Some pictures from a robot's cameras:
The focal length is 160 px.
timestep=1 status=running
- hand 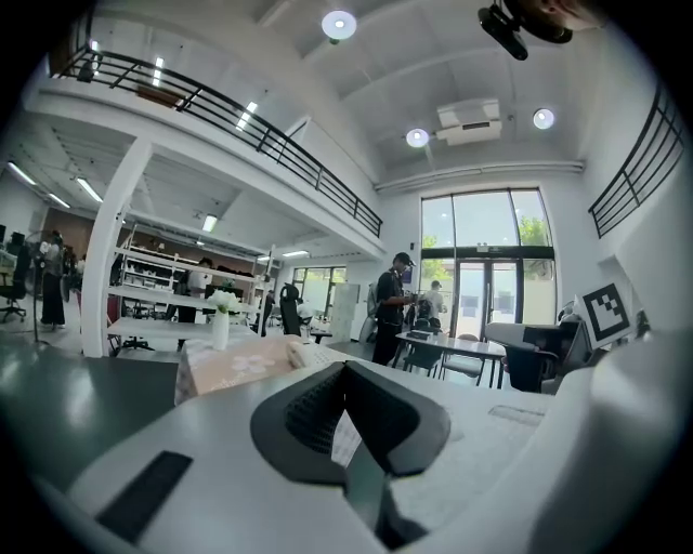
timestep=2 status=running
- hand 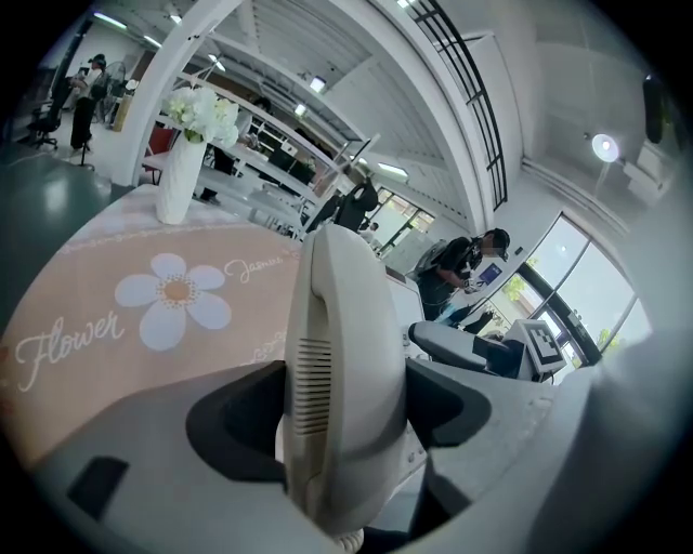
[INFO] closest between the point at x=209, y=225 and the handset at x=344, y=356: the handset at x=344, y=356
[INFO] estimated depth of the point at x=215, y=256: 0.3 m
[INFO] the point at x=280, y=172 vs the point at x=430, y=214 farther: the point at x=430, y=214
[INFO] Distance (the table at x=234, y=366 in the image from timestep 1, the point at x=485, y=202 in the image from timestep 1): 5.7 m
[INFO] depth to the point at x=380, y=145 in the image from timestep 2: 3.3 m
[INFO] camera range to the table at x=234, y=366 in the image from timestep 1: 0.5 m
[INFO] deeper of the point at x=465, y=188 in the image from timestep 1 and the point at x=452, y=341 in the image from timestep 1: the point at x=465, y=188 in the image from timestep 1
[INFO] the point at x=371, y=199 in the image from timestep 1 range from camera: 4.8 m
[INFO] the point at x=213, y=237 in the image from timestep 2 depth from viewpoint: 0.3 m
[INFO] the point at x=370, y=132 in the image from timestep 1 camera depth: 3.7 m
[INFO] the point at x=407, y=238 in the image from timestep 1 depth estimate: 4.4 m
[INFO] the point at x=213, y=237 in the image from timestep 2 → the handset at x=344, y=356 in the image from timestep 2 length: 0.4 m
